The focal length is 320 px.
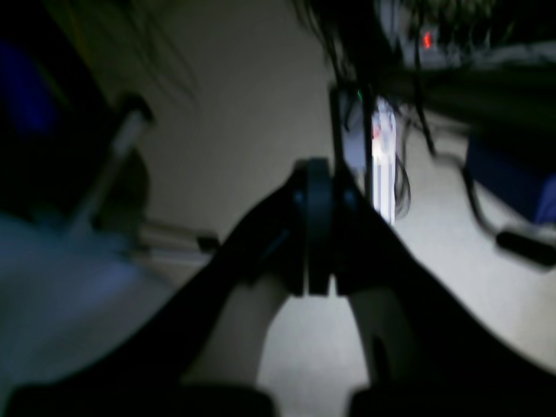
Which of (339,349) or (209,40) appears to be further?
(339,349)

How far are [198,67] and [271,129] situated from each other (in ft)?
0.494

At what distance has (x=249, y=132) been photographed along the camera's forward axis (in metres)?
0.572

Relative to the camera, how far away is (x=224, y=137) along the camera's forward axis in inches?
22.88

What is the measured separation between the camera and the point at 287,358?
3.509 ft

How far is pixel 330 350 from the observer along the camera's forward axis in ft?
3.400

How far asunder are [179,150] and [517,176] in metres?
0.527

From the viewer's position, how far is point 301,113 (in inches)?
21.62

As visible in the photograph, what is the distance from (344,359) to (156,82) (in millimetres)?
975

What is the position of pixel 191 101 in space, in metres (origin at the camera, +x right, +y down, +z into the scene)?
(-0.144, -0.183, 0.563)

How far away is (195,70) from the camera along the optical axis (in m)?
0.541

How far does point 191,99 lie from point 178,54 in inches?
2.76

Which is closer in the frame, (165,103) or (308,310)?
(165,103)

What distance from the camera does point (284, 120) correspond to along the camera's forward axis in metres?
0.557

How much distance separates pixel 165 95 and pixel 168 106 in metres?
0.018

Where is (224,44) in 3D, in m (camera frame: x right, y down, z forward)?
(-0.083, -0.262, 0.521)

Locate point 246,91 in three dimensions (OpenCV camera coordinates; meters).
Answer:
(-0.051, -0.198, 0.545)

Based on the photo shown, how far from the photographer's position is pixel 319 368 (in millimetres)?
1073

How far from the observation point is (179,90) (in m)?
0.557

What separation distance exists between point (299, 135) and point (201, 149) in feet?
0.588
